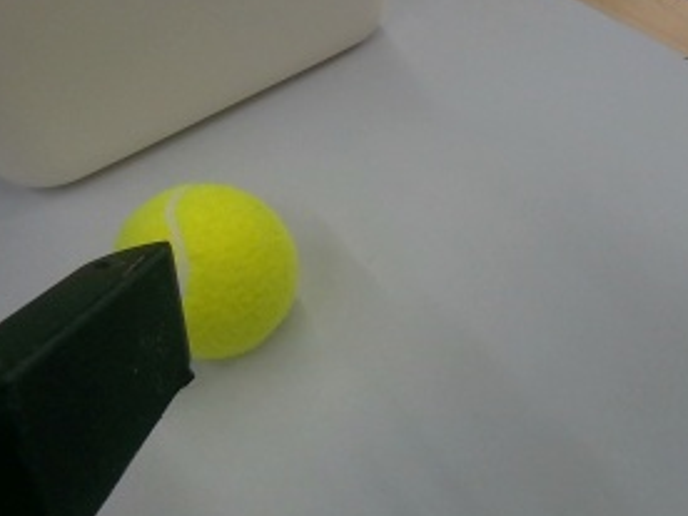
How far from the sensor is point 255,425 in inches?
8.31

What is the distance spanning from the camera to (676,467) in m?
0.180

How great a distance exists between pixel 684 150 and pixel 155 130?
0.922ft

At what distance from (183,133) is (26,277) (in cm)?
10.9

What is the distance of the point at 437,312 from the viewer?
0.755 ft

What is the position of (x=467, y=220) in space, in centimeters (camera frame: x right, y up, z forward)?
(6.0, 1.8, 25.9)

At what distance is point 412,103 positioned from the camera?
0.316m

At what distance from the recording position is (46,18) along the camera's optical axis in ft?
0.771

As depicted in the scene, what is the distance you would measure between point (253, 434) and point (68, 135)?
16.9cm

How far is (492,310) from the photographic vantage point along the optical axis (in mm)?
228

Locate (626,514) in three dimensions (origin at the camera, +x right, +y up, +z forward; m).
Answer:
(0.097, -0.089, 0.173)

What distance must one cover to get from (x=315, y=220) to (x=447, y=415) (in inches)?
4.55

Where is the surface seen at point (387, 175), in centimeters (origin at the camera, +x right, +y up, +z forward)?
(2.4, 4.3, 28.2)

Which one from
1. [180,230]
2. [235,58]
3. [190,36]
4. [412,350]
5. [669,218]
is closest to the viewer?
[180,230]

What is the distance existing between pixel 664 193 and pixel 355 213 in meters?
0.156

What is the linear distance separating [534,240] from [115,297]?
0.209 meters

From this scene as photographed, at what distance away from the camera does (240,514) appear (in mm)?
192

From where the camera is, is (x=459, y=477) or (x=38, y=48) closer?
(x=459, y=477)

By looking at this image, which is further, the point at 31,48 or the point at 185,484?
the point at 31,48

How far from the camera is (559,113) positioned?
29.7 centimetres

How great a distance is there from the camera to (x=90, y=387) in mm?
71

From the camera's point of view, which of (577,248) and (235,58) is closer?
(577,248)

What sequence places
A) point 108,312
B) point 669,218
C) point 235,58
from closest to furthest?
point 108,312 < point 669,218 < point 235,58
